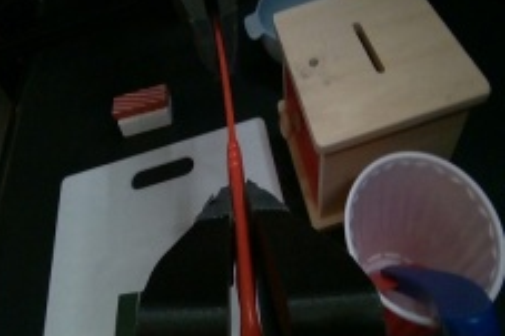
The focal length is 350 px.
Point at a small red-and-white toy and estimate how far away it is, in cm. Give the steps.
Pixel: (141, 103)
Edge pixels: (113, 119), (169, 103)
Apparent size = sqrt((169 - 113)**2 + (119 - 103)**2) = 58 px
Physical size ~ 7.7 cm
Depth = focal length * physical size / apparent size = 350 * 7.7 / 58 = 46.5 cm
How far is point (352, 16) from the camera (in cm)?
35.8
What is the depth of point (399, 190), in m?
0.285
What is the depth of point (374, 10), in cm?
35.7
